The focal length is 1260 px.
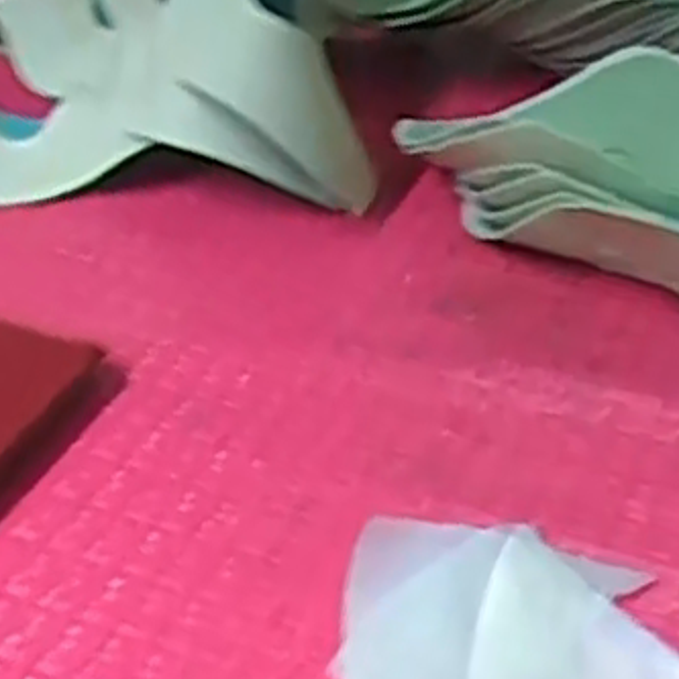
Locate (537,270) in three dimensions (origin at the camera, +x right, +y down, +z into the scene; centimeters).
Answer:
(10.2, -3.6, 64.9)

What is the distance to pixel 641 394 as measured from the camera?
0.560 m

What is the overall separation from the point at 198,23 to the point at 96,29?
173 millimetres

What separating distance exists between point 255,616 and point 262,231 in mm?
266

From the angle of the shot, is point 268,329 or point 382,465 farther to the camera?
point 268,329

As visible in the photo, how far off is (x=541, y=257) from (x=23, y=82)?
1.229 feet

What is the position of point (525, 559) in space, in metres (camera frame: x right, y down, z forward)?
(0.069, 0.082, 0.471)

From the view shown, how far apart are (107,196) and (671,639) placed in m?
0.427

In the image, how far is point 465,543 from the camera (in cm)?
47.6

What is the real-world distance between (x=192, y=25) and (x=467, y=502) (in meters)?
0.338

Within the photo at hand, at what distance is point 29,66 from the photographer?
82.6cm

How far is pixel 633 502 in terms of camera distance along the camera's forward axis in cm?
51.1

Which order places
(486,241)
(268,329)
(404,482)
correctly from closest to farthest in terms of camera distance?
(404,482) → (268,329) → (486,241)

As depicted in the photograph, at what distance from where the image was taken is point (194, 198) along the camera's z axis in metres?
0.702

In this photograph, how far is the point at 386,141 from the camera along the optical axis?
0.713 meters

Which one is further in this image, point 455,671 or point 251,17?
point 251,17

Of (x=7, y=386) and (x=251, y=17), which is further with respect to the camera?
(x=251, y=17)

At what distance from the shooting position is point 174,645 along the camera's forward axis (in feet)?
1.466

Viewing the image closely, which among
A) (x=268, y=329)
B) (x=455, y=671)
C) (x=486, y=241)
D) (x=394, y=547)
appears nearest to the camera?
(x=455, y=671)

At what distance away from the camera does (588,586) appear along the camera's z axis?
46.3cm

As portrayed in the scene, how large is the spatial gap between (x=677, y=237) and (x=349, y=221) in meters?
0.185

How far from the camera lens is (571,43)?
2.657ft

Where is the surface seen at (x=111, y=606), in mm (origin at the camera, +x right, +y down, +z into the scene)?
(-84, 99, 465)
